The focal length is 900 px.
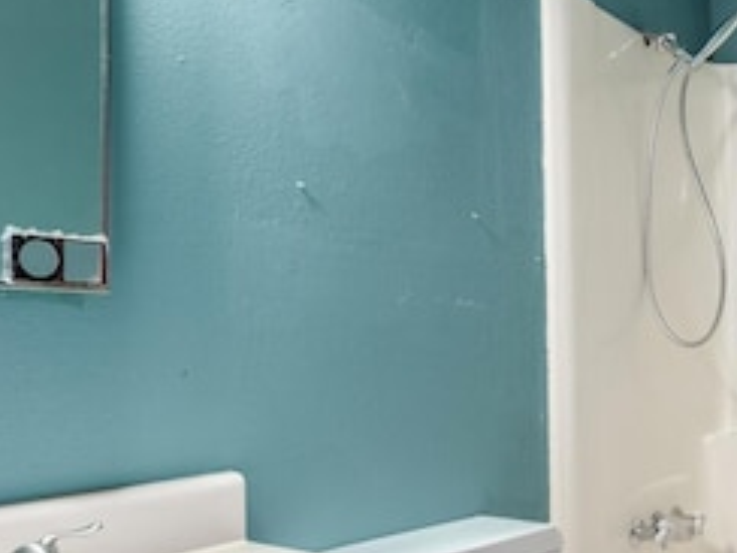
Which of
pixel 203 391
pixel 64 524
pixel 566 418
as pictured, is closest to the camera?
pixel 64 524

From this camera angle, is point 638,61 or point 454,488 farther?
point 638,61

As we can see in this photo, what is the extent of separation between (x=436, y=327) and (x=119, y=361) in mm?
600

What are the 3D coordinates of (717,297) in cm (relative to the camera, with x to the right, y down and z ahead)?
(98, 6, 239)

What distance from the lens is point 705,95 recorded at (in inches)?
94.2

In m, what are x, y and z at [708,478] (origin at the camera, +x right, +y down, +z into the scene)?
(0.93, 0.55, 2.33)

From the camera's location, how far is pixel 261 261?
136 centimetres

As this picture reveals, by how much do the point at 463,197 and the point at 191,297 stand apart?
1.98 feet

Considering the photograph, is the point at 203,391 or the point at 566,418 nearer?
the point at 203,391

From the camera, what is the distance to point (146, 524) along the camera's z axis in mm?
1160

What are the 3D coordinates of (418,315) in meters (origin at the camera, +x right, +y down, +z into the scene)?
(0.10, 0.07, 1.59)

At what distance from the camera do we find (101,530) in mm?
1112

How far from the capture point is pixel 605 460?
1.94 meters

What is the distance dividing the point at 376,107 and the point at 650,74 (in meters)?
0.98

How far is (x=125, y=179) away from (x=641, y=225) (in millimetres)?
1312

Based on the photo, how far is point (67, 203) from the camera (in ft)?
3.84

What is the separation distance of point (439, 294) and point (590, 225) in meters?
0.49

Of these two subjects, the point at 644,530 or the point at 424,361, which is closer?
the point at 424,361

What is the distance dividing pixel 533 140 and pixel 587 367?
497 millimetres

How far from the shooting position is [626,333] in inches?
80.1

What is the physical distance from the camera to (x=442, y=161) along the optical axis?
1.66 meters

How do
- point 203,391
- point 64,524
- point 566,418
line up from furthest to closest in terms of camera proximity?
point 566,418 → point 203,391 → point 64,524

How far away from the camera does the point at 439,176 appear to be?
1.65 meters
